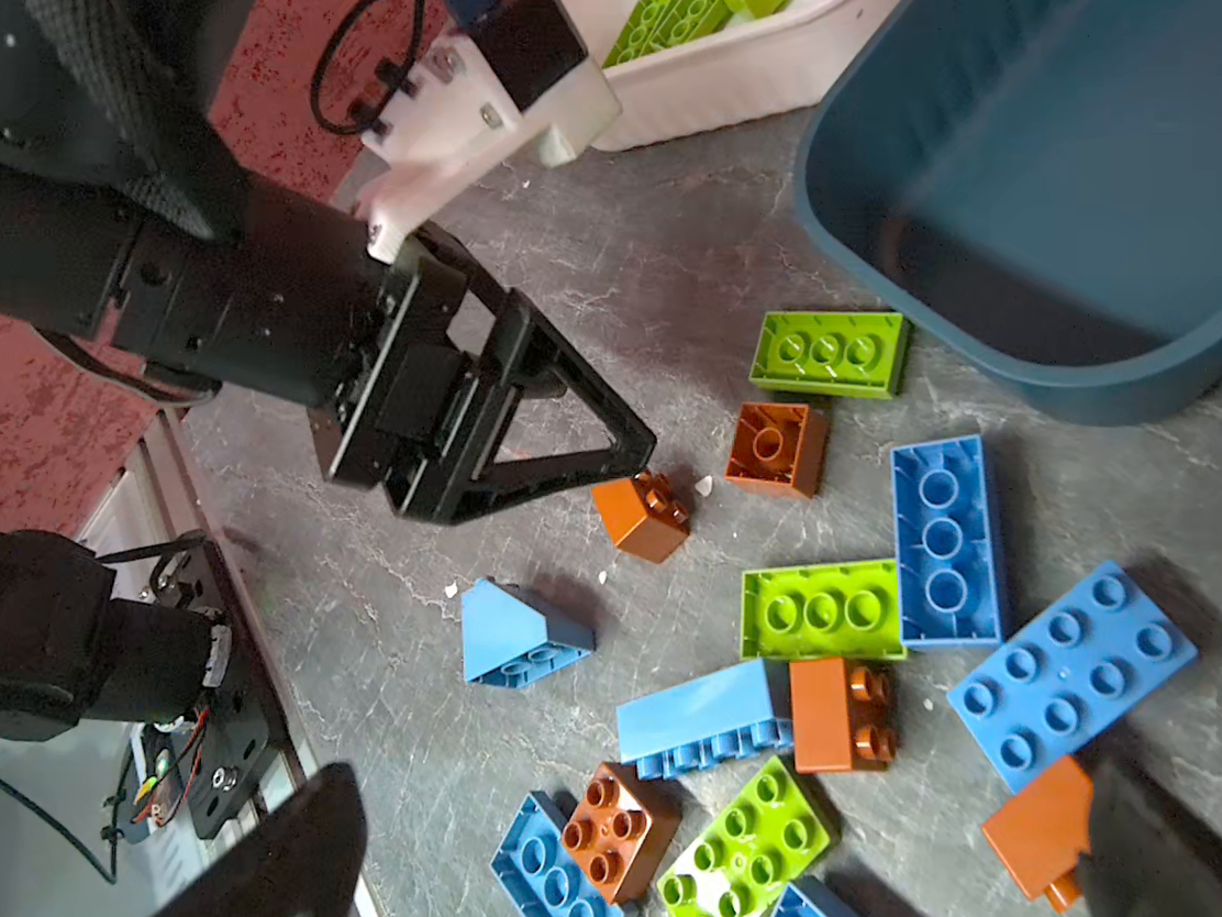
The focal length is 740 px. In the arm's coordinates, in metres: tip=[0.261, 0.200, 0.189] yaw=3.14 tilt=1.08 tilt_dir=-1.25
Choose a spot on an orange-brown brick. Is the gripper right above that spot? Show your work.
Orange-brown brick: pixel (1035, 831)
Where the gripper would land: (978, 828)
Offset right in the image: about 0.014 m
Offset up in the image: about -0.001 m
Image right, in the arm's axes = (cos(yaw), sin(yaw)) = (cos(3.14), sin(3.14)) = (-1.000, 0.002)
Image up, in the arm's axes = (-sin(yaw), cos(yaw)) = (-0.002, -1.000)
Move = offset right * image right + offset up * image up = 0.014 * (-1.000, 0.002) + (-0.001) * (-0.002, -1.000) = (-0.014, 0.001) m
Goal = tip + move = (0.261, 0.200) + (-0.014, 0.001) = (0.247, 0.201) m
Distance to move = sqrt((-0.014)^2 + 0.001^2) = 0.014 m
Lined up (within 0.02 m)? 0.014 < 0.02, so yes
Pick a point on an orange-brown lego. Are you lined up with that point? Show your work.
Orange-brown lego: pixel (837, 689)
Where the gripper would land: (978, 828)
Offset right in the image: about -0.037 m
Offset up in the image: about 0.037 m
Image right, in the arm's axes = (cos(yaw), sin(yaw)) = (cos(3.14), sin(3.14)) = (-1.000, 0.002)
Image up, in the arm's axes = (-sin(yaw), cos(yaw)) = (-0.002, -1.000)
Move = offset right * image right + offset up * image up = -0.037 * (-1.000, 0.002) + 0.037 * (-0.002, -1.000) = (0.037, -0.037) m
Goal = tip + move = (0.261, 0.200) + (0.037, -0.037) = (0.298, 0.163) m
Distance to move = sqrt(0.037^2 + (-0.037)^2) = 0.052 m
Lined up (within 0.02 m)? 0.052 >= 0.02, so no
